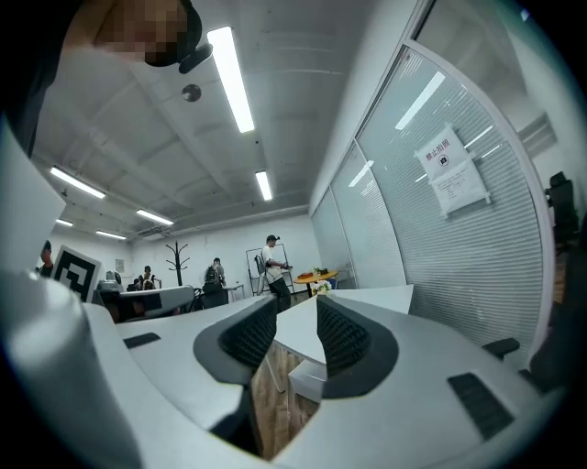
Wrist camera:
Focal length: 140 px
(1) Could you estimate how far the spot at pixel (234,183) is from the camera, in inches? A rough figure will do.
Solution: 159 in
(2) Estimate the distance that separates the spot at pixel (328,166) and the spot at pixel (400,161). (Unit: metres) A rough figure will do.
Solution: 1.54 m
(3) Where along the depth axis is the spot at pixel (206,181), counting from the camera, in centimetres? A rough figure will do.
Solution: 360 cm
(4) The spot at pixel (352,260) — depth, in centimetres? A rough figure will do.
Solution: 223 cm
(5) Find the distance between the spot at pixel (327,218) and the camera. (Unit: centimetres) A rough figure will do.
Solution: 303 cm
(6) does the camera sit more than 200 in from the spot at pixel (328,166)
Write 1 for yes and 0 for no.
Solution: 0
